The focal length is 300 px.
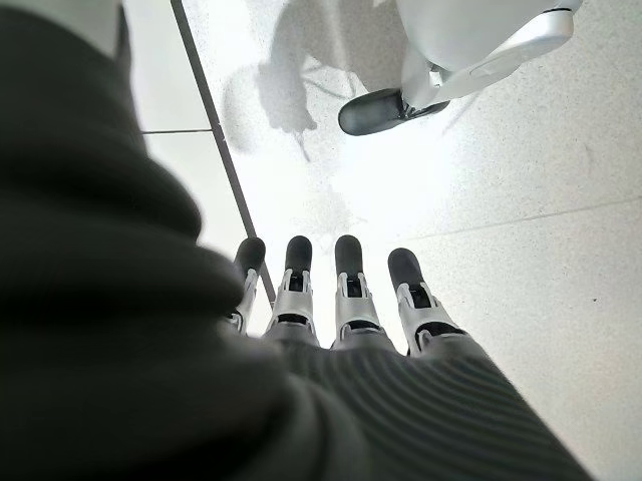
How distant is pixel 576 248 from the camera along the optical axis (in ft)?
1.597

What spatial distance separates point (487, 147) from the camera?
461 millimetres

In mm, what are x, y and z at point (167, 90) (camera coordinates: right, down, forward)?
(-155, -185, 360)

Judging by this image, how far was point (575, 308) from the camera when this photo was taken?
1.701ft

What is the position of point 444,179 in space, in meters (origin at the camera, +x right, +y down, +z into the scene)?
(0.245, -0.103, 0.485)

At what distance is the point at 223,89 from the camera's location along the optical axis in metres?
0.482

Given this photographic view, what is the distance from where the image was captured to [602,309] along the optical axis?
512 mm

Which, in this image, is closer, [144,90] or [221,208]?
[144,90]

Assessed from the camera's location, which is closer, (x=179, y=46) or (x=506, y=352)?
(x=179, y=46)

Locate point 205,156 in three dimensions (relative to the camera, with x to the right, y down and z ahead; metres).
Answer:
(-0.125, -0.120, 0.412)

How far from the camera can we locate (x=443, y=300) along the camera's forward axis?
1.789ft

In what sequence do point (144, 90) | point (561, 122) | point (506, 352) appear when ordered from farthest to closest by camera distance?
point (506, 352) → point (561, 122) → point (144, 90)

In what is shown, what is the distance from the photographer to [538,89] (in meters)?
0.425

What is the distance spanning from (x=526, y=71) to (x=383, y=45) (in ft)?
0.679

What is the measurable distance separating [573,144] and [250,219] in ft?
1.705

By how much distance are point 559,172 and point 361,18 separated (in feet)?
1.251

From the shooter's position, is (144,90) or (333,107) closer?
(144,90)

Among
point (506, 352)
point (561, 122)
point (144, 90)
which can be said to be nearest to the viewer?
point (144, 90)

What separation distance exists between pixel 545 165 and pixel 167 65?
56.1cm

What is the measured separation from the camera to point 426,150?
18.71 inches

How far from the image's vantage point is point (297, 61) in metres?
0.458

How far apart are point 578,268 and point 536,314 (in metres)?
0.103

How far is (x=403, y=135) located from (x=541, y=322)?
42.1 centimetres
